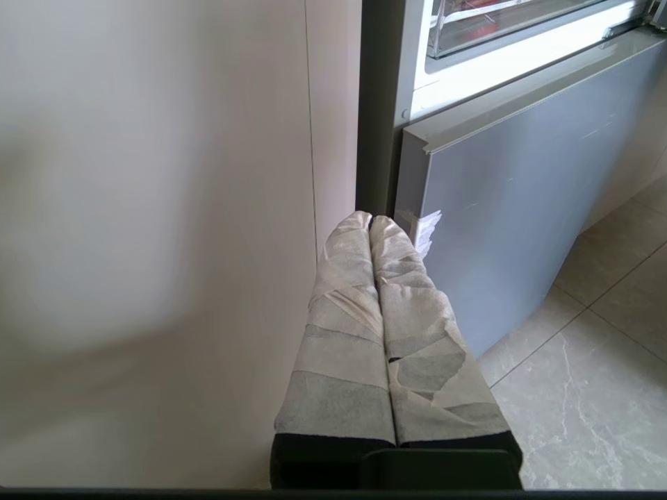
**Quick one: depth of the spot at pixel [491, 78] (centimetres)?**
61.6 cm

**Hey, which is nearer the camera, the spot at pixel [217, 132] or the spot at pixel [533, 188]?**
The spot at pixel [217, 132]

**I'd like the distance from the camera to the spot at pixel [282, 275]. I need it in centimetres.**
61.3 cm

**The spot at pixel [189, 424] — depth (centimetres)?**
68.8 cm

